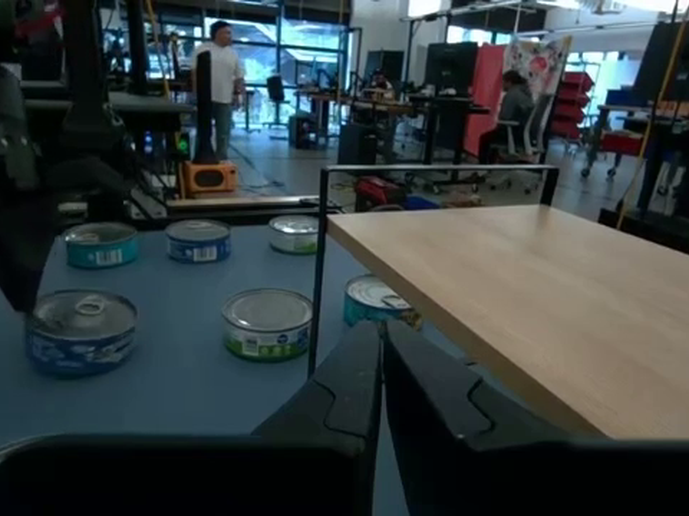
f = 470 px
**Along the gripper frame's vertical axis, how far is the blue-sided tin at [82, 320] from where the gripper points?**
down by 12.7 centimeters

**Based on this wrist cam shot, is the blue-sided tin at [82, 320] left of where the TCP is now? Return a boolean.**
true

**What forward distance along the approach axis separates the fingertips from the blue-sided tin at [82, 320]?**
25.0 centimeters

